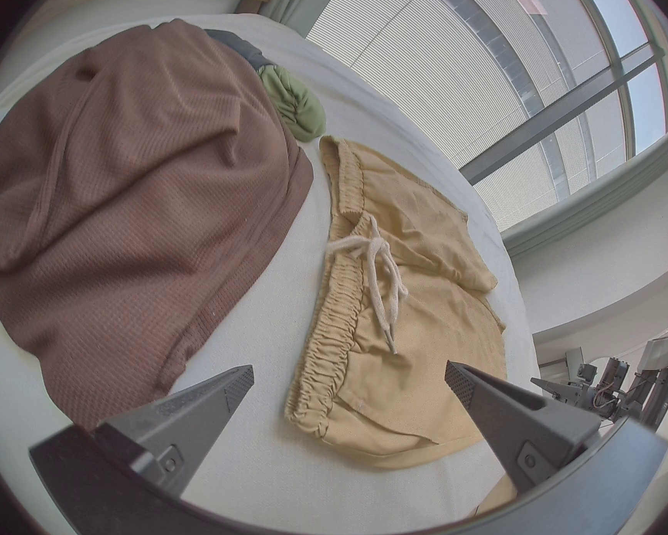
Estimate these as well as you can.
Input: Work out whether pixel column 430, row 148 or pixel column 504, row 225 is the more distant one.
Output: pixel column 504, row 225
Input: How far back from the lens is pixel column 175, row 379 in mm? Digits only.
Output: 77
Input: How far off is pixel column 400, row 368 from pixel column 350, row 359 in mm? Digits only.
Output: 63
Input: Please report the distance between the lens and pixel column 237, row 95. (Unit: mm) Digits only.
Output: 131
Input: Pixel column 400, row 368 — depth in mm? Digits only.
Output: 164
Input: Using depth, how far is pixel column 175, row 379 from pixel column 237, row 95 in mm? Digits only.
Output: 211
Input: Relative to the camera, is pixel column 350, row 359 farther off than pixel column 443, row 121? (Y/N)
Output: N.
